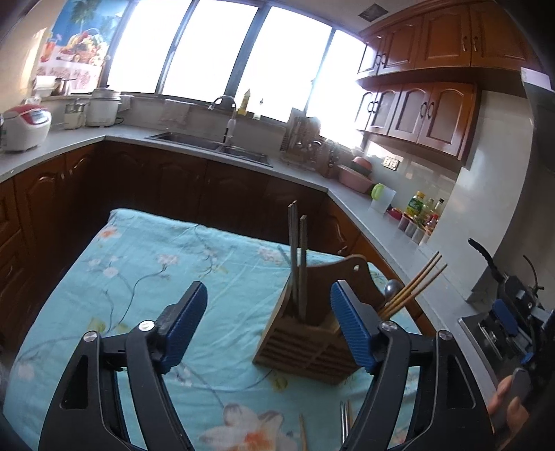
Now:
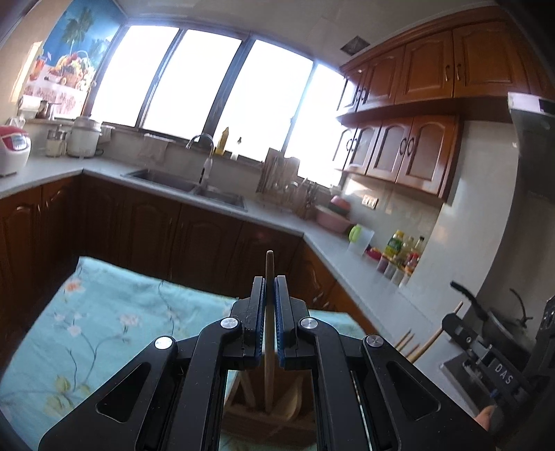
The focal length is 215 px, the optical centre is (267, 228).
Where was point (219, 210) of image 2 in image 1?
[245, 165]
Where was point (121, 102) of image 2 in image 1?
[138, 72]
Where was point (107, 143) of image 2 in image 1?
[126, 111]
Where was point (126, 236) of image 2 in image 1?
[152, 196]
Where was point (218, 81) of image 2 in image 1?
[236, 46]
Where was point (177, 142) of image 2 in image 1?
[199, 105]
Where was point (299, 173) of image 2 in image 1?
[321, 133]
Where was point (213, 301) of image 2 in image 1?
[247, 242]
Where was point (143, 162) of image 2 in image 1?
[165, 126]
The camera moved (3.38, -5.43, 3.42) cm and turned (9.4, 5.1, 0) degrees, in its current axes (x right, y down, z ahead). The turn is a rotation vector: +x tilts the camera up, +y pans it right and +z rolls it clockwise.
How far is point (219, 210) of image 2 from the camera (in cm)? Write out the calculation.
Match in image 1: (245, 165)
Lens distortion: small
Without the rotation = (245, 165) rotated by (-9.4, -5.1, 0) degrees = (226, 201)
Shift in y = 201 − 210 = -9 px, too small to triangulate
Estimated depth ≈ 112.8 cm
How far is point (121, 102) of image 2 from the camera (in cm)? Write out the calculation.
Match in image 1: (138, 72)
Lens distortion: too large to triangulate
Estimated depth ≈ 135.8 cm
